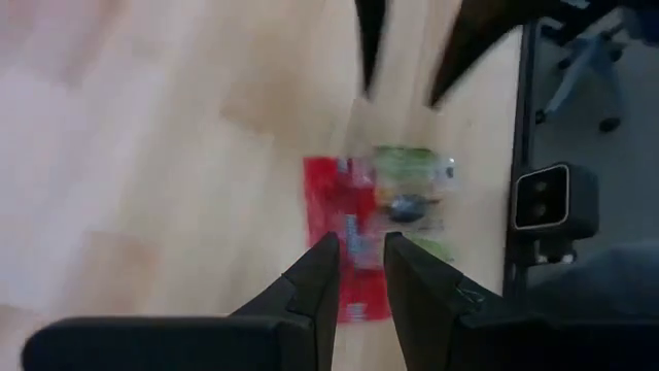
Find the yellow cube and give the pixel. I can't answer that: there isn't a yellow cube in the photo.
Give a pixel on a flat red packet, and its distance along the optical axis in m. (347,221), 0.229 m
